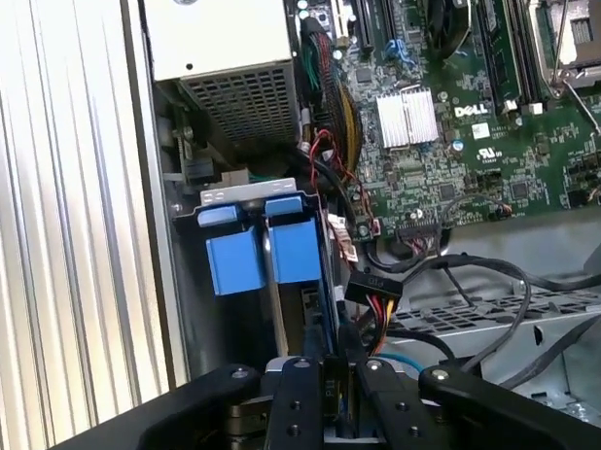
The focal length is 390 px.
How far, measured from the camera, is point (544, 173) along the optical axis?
30.9 cm

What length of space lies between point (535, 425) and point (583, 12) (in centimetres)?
36.5

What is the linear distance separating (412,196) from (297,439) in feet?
0.86

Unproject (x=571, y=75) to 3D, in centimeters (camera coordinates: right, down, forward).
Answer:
(21.9, -12.1, 30.8)

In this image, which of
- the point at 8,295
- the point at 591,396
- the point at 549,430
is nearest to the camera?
the point at 549,430

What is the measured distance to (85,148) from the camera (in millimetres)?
350

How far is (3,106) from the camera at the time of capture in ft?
1.16

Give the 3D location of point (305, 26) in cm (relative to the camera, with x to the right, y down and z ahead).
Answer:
(0.4, -13.0, 25.4)

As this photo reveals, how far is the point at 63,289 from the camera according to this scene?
0.34 metres

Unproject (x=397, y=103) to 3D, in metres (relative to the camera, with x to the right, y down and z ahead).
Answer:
(0.078, -0.098, 0.310)

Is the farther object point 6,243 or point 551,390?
point 6,243

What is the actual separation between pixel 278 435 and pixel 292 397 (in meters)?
0.02

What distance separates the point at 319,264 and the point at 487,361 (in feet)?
0.42

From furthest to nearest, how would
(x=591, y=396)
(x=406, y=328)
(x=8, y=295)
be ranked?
(x=8, y=295) → (x=406, y=328) → (x=591, y=396)

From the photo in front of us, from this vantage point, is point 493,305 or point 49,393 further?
point 49,393

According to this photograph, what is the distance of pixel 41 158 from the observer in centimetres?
34.9

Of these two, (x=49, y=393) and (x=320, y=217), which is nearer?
(x=320, y=217)

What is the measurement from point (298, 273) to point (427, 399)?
3.28 inches

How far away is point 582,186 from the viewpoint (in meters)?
0.31

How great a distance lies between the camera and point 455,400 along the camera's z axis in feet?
0.32

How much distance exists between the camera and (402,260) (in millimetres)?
310

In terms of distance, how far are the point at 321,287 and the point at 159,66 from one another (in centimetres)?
12.3

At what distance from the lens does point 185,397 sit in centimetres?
9.6
